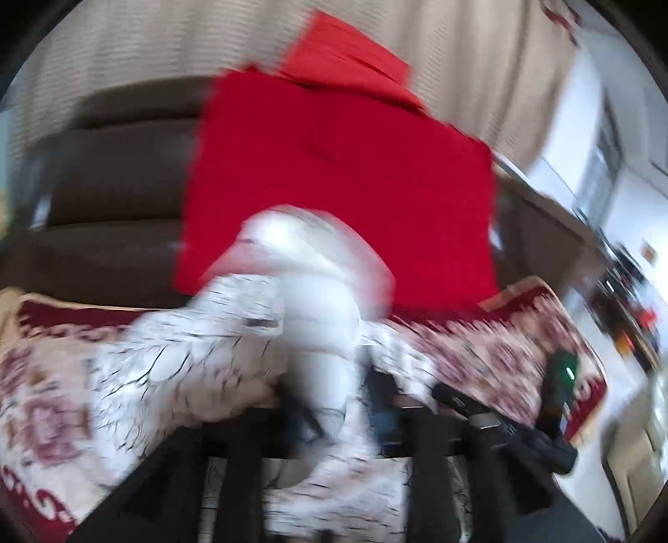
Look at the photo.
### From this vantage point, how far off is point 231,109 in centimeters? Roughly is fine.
41

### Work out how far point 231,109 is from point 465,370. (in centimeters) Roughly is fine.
73

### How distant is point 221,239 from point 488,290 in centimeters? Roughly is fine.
75

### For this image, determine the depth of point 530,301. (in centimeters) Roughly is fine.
65

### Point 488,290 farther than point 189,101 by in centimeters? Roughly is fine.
32

